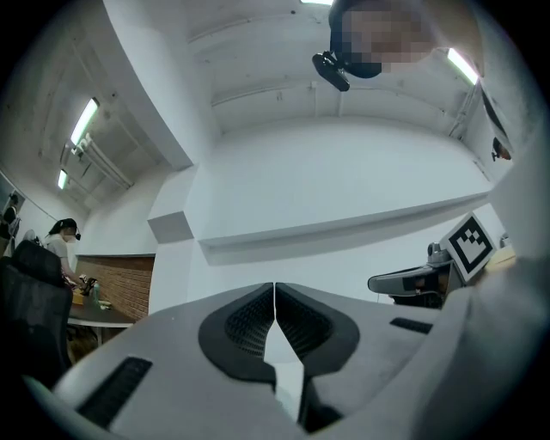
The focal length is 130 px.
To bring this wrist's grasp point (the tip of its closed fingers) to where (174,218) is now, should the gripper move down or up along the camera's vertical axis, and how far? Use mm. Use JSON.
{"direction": "up", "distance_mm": 62}

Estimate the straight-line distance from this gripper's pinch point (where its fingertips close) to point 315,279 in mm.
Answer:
756

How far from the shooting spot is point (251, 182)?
1.022m

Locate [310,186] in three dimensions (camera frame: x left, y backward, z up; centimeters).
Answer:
(-26.8, -90.4, 23.9)

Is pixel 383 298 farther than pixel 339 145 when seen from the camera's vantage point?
No

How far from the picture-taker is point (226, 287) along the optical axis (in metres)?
0.805

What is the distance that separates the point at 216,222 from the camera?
88.3 centimetres

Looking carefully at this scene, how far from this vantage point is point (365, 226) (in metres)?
0.847

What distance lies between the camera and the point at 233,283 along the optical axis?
2.674 ft

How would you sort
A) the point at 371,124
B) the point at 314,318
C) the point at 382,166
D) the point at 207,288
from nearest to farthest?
1. the point at 314,318
2. the point at 207,288
3. the point at 382,166
4. the point at 371,124

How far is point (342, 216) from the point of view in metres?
0.749

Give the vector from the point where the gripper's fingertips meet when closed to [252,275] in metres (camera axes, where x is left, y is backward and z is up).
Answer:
(0.151, -0.712, -0.318)

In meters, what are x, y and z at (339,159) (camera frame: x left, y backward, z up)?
(-0.581, -1.009, 0.532)

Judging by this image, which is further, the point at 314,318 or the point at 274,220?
the point at 274,220

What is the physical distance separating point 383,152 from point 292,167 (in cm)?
98.6

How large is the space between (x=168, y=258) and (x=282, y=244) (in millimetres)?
846

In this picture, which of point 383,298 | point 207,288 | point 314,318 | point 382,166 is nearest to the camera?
point 314,318

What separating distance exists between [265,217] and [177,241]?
2.245 ft

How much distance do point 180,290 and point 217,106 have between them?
2.084 metres

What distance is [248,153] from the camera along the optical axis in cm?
125.6

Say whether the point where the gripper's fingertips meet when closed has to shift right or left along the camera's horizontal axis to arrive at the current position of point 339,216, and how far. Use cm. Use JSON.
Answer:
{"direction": "right", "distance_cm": 40.2}

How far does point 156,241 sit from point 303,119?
2269 mm

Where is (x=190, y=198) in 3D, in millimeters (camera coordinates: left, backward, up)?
(592, -828, 150)

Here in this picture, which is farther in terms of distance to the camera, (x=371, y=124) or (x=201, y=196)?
(x=371, y=124)

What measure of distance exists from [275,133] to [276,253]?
54.42 inches

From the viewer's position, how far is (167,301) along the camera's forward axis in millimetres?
618

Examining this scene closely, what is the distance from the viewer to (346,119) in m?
1.420
